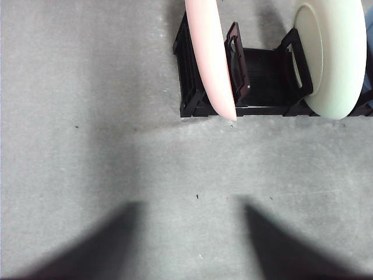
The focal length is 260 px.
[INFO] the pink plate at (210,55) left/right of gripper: Right
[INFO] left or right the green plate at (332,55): Right
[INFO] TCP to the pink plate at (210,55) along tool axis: 0.15 meters
